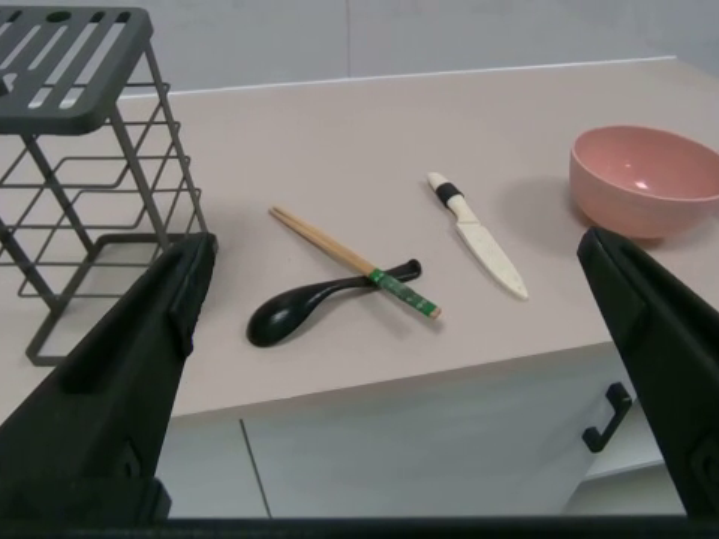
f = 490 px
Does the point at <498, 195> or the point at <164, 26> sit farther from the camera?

The point at <164, 26>

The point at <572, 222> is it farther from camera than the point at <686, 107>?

No

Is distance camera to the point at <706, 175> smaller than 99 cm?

Yes

